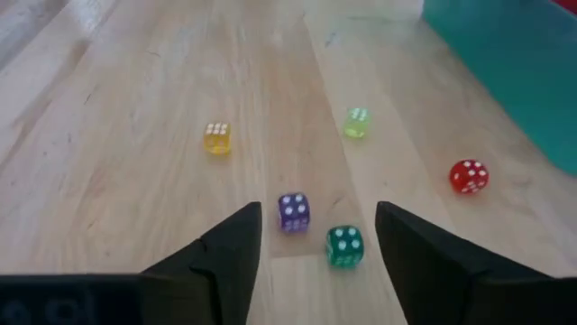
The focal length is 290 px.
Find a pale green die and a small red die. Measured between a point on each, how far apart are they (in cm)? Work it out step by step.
Pale green die: pixel (358, 122), depth ≈ 18.6 cm
Small red die: pixel (469, 176), depth ≈ 15.9 cm
Gap in the image plane ≈ 6.4 cm
Depth gap = 18.6 - 15.9 = 2.7 cm
Total distance = sqrt(gap in the image plane^2 + depth gap^2) = sqrt(6.4^2 + 2.7^2) = 6.9 cm
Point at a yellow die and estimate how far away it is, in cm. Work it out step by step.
Position in the image: (217, 138)
Edge pixels: (217, 123), (217, 154)
Span in pixels = 154 - 123 = 31 px
Physical span ≈ 1.9 cm
Depth = focal length * physical span / span in pixels = 290 * 1.9 / 31 = 17.8 cm
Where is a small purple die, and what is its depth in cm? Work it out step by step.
Position in the image: (293, 212)
Edge pixels: (292, 194), (296, 231)
Span in pixels = sqrt((296 - 292)^2 + (231 - 194)^2) = 37 px
Physical span ≈ 1.8 cm
Depth = focal length * physical span / span in pixels = 290 * 1.8 / 37 = 14.1 cm
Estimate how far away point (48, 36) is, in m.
0.27
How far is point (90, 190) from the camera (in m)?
0.16
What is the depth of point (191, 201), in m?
0.15
